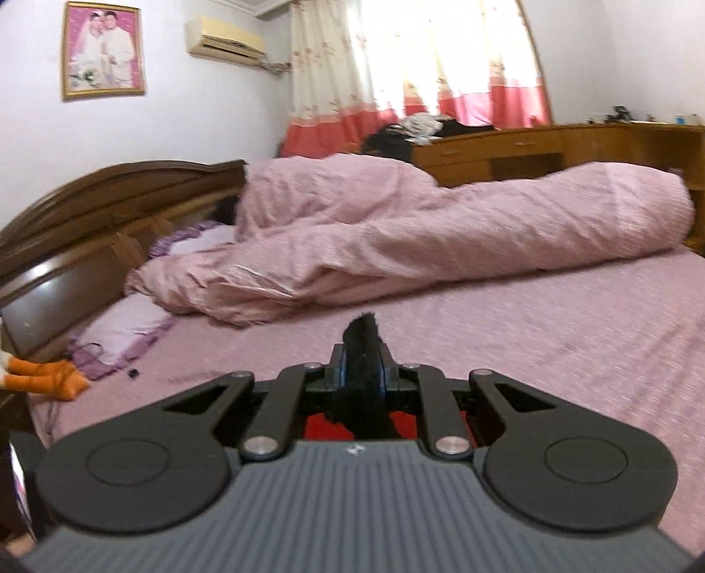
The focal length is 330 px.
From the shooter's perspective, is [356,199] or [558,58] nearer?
[356,199]

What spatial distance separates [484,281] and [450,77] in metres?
2.264

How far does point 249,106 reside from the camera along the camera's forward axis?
2.302m

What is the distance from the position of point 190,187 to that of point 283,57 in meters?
1.748

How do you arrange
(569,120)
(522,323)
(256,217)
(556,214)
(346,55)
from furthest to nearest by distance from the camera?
(346,55), (569,120), (256,217), (556,214), (522,323)

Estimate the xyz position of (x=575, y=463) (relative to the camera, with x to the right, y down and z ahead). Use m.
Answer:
(0.041, 0.036, 0.043)

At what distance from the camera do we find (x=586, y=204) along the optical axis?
627 mm

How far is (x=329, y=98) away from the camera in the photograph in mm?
2498

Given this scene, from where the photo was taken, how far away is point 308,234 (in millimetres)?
893

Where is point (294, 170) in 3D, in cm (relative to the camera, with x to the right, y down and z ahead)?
(-26.5, -43.3, 131.8)

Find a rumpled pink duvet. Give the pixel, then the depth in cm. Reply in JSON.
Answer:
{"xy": [419, 238], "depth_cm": 70.0}

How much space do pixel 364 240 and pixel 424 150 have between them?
1.737 metres

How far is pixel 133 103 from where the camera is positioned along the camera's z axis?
1309mm

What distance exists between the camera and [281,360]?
629 millimetres

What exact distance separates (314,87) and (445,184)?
141.5 cm

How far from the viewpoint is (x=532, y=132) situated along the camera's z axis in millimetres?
1930

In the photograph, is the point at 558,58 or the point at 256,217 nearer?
the point at 256,217

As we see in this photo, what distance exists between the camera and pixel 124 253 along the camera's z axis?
119.8 cm

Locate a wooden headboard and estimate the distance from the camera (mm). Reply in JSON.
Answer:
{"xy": [88, 229], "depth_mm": 1096}
